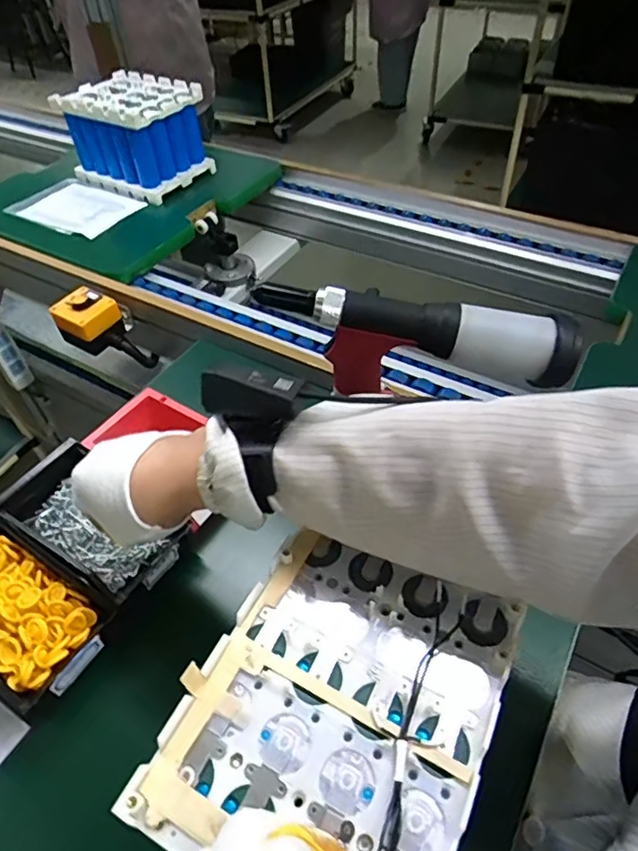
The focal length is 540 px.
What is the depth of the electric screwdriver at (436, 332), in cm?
47.9
